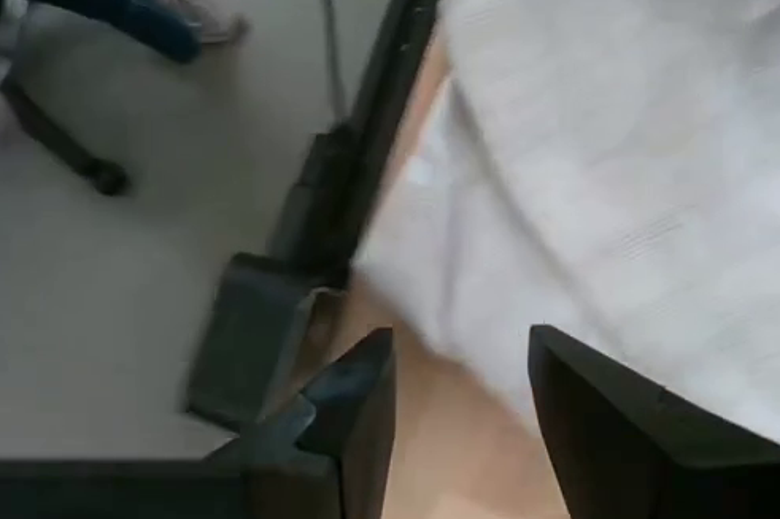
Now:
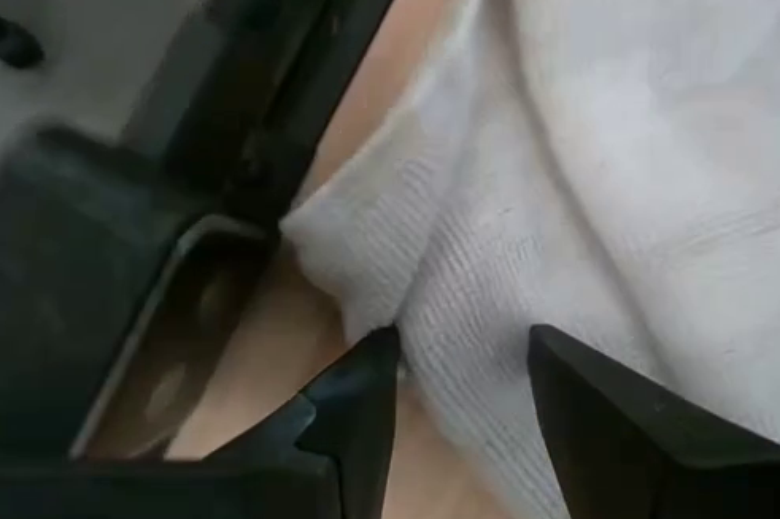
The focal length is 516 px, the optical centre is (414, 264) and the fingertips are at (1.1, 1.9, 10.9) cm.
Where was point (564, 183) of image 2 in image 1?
[527, 227]
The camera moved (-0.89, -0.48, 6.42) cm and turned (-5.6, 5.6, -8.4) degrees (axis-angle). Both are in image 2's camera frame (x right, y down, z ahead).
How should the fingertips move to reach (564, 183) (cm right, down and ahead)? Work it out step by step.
Same point in image 1: (527, 227)
Lens distortion: small
Corrected for the turn = (527, 227) rotated by (5.6, -5.6, 8.4) degrees = (484, 190)
Shift in x = 484 - 564 = -80 px
Pixels from centre = 484 - 414 = 70 px
Depth = (focal length × move right - pixels from centre × move ahead) / shift = (516 × (-0.89) - 70 × 6.42) / (-80) = (-459.24 - 449.4) / (-80) = -908.64 / (-80) = 11.4 cm
Right of the camera = (x - centre x) × depth / focal length = (564 - 414) × 11.4 / 516 = 3.3 cm
Down from the camera = (y - centre y) × depth / focal length = (183 - 264) × 11.4 / 516 = -1.8 cm
From the fingertips = (right, down, depth) - fingertips = (3.3, -1.8, 11.4) - (1.1, 1.9, 10.9) = (2.2, -3.7, 0.5) cm
If I closed now, would that point be between the fingertips? no
